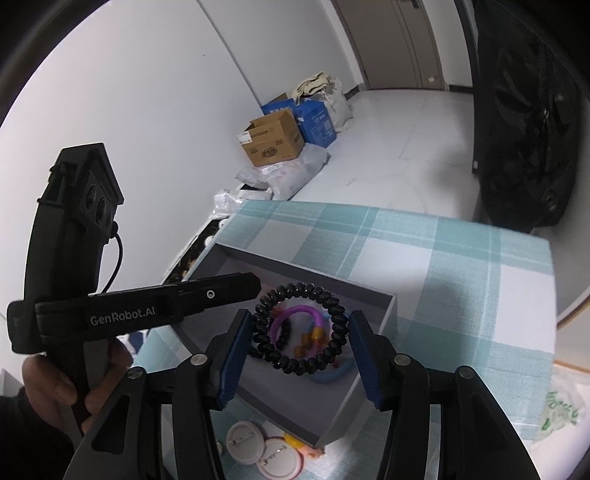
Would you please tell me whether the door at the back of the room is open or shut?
Shut

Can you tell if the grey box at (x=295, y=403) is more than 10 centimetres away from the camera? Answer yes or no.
Yes.

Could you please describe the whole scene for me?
A black gripper reaches over a table covered with a blue-and-white checked cloth, holding a black coil-like ring above an open grey box. Other colourful rings are in the box, and some round badges lie beside it. In the background there are a cardboard box and bags on a pale floor near a door.

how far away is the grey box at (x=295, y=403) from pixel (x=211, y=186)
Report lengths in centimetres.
About 112.5 centimetres apart.

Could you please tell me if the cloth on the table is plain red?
No, it has a blue-and-white checked pattern.

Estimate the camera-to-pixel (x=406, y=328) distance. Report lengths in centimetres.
Roughly 16.2 centimetres from the viewpoint.

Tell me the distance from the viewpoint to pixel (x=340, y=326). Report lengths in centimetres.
It's 11.4 centimetres away.

